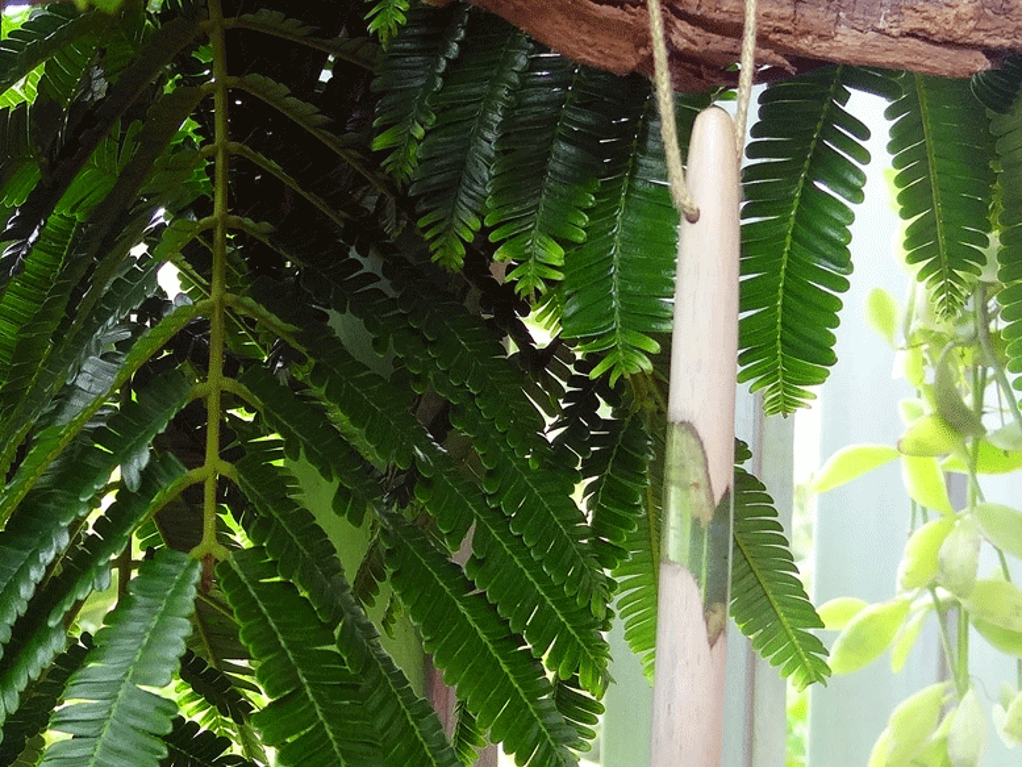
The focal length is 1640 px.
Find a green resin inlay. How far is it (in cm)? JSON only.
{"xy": [699, 524], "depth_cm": 17.1}
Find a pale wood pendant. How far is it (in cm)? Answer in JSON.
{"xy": [697, 517], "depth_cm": 17.1}
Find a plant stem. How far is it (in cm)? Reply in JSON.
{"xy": [217, 275], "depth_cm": 20.2}
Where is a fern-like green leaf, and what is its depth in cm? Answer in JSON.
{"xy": [386, 704], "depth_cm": 18.9}
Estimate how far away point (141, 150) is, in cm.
20.7
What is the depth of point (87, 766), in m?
0.17
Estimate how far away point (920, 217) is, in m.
0.21
